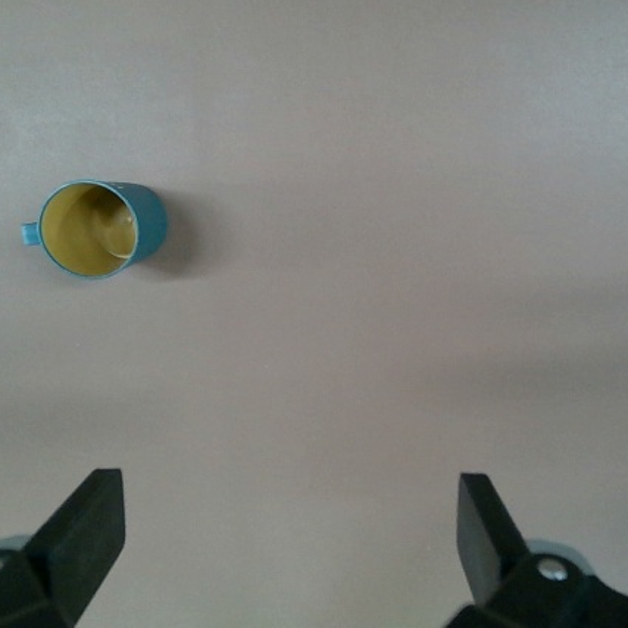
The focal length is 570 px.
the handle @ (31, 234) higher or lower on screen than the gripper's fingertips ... higher
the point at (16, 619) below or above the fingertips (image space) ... below
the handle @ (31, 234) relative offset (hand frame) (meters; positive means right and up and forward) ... (-0.240, +0.059, +0.322)
